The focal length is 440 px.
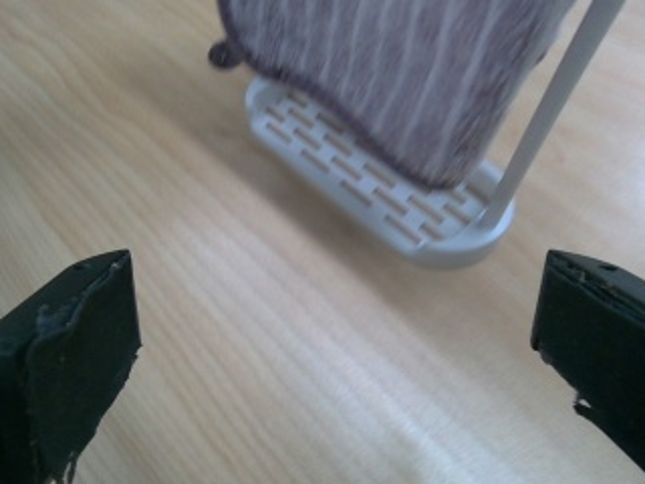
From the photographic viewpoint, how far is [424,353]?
0.624 feet

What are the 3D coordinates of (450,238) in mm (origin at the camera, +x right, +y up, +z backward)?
(58, 1, -203)

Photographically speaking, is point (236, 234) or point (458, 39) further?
point (236, 234)

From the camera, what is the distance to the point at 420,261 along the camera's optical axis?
211 millimetres

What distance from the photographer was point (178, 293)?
206mm

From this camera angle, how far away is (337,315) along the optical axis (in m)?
0.200

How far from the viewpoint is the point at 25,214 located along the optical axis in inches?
9.13

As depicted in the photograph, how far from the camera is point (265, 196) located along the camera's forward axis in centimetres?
23.7

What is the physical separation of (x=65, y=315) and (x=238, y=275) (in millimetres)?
148

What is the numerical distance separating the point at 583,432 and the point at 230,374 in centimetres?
14.1

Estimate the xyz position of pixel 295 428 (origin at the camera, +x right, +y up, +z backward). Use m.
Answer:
(-0.011, -0.074, -0.174)

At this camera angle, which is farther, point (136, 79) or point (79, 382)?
point (136, 79)

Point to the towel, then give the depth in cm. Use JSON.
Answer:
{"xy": [404, 69], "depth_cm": 15.6}

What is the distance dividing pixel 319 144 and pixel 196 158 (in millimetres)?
72

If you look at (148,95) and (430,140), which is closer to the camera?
(430,140)

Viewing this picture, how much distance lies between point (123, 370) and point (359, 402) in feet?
0.392

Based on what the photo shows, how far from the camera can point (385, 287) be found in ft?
0.681

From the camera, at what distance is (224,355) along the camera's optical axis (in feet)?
0.623
